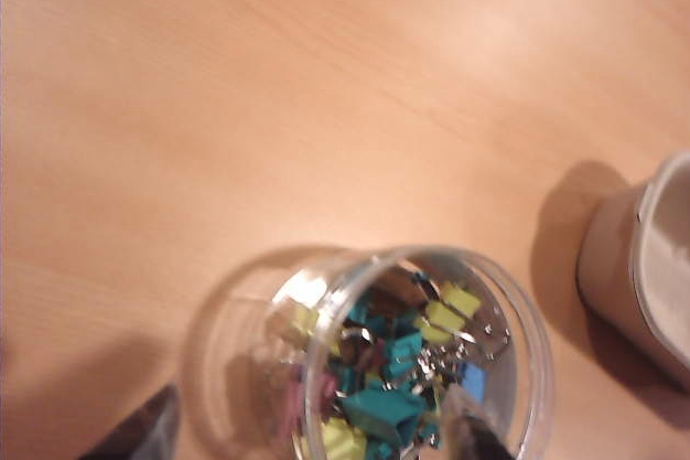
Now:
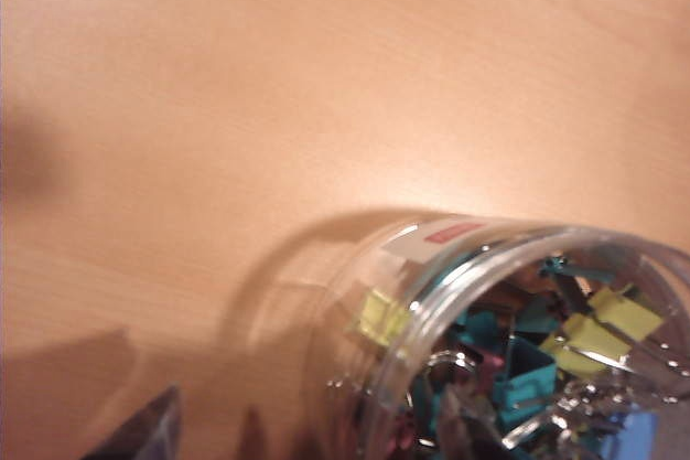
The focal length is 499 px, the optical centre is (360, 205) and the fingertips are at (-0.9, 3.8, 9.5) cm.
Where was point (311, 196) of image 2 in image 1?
[257, 235]
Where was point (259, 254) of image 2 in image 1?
[219, 277]
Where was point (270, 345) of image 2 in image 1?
[225, 347]
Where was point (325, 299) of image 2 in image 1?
[266, 310]
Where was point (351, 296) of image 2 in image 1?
[284, 306]
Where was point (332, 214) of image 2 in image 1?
[273, 248]
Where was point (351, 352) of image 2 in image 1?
[285, 346]
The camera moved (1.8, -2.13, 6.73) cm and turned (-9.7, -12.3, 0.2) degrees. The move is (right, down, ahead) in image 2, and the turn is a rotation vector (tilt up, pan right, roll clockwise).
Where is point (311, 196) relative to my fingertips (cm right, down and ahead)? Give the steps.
In image 1: (257, 235)
Lens distortion: small
With the camera's turn undone = (257, 235) rotated by (9.7, 12.3, -0.2) degrees = (366, 150)
Disparity in x = 366 - 311 = 55 px
Pixels from centre = 366 - 360 = 6 px
Depth = (focal length * move right - pixels from centre * move ahead) / disparity = (499 * 1.8 - 6 * 6.73) / 55 = (898.2 - 40.38) / 55 = 857.82 / 55 = 15.6 cm
Right of the camera = (x - centre x) * depth / focal length = (311 - 360) * 15.6 / 499 = -1.5 cm
Down from the camera = (y - centre y) * depth / focal length = (196 - 205) * 15.6 / 499 = -0.3 cm
From the fingertips = (right, down, depth) - fingertips = (-1.5, -0.3, 15.6) - (-0.9, 3.8, 9.5) = (-0.6, -4.1, 6.1) cm
Would closing now pinch that exact spot? no
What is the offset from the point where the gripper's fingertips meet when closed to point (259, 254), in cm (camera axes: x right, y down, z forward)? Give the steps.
In image 1: (219, 277)
Lens distortion: small
With the camera's turn undone = (219, 277) rotated by (9.7, 12.3, -0.2) degrees = (331, 191)
Disparity in x = 331 - 259 = 72 px
Pixels from centre = 331 - 360 = -29 px
Depth = (focal length * move right - pixels from centre * move ahead) / disparity = (499 * 1.8 - (-29) * 6.73) / 72 = (898.2 - (-195.17)) / 72 = 1093.37 / 72 = 15.2 cm
Right of the camera = (x - centre x) * depth / focal length = (259 - 360) * 15.2 / 499 = -3.1 cm
Down from the camera = (y - centre y) * depth / focal length = (254 - 205) * 15.2 / 499 = 1.5 cm
From the fingertips = (right, down, depth) - fingertips = (-3.1, 1.5, 15.2) - (-0.9, 3.8, 9.5) = (-2.2, -2.3, 5.7) cm
Would closing now pinch that exact spot? no
